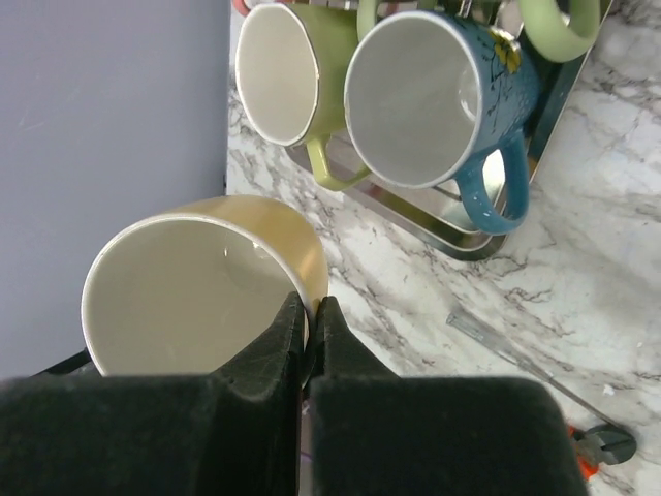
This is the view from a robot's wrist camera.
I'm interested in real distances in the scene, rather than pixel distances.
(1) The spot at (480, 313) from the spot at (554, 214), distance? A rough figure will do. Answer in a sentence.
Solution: The straight-line distance between the spot at (480, 313) and the spot at (554, 214) is 10 cm.
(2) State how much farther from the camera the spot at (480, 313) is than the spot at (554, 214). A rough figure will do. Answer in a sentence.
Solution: The offset in depth of the spot at (480, 313) relative to the spot at (554, 214) is 7 cm.
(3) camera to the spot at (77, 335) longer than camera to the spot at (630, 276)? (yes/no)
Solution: Yes
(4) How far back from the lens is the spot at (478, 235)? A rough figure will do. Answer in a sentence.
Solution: The spot at (478, 235) lies at roughly 31 cm from the camera.
